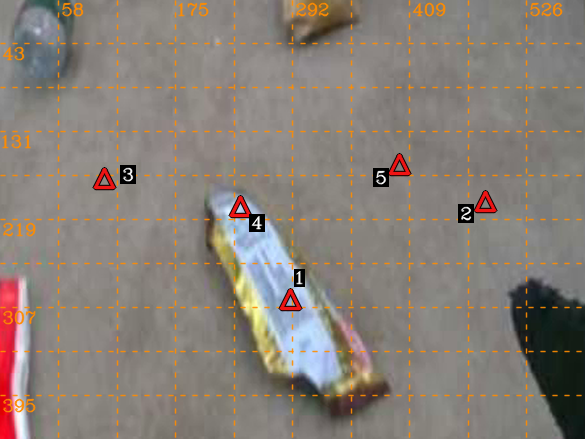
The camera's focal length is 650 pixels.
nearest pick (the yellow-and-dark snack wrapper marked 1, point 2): yellow-and-dark snack wrapper marked 1
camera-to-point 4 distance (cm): 50.2
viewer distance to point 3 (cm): 59.1
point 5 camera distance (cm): 58.8
